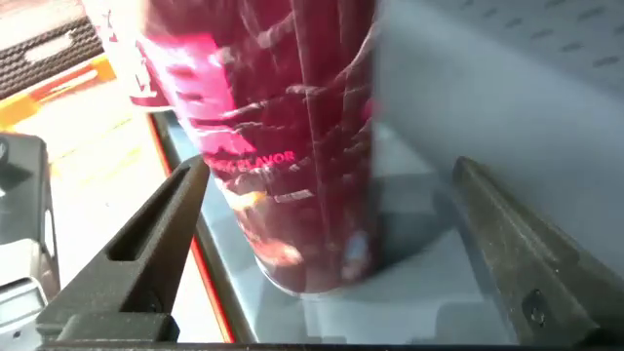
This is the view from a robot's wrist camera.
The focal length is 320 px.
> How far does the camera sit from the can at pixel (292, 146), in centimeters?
9.2
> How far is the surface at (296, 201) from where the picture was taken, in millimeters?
109
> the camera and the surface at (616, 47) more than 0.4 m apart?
no
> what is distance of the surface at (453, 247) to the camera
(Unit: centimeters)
18.0
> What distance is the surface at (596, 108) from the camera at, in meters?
0.225
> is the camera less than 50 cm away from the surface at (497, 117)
yes
